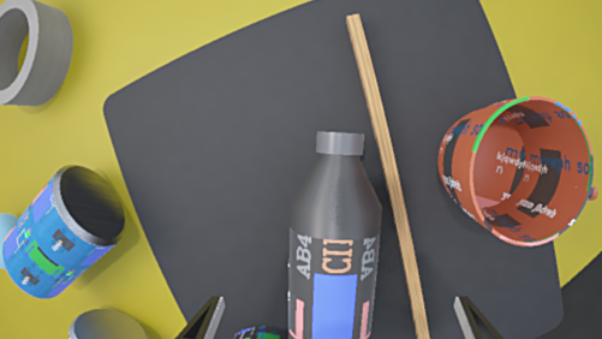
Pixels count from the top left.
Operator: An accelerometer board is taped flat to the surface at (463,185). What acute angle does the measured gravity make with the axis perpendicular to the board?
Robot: 89°
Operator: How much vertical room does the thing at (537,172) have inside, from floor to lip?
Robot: 8 centimetres
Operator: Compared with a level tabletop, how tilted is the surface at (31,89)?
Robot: 90°
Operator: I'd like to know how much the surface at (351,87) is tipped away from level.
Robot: 0°
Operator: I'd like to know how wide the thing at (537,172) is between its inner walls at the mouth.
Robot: 8 centimetres
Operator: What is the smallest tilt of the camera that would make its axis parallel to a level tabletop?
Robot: 81°
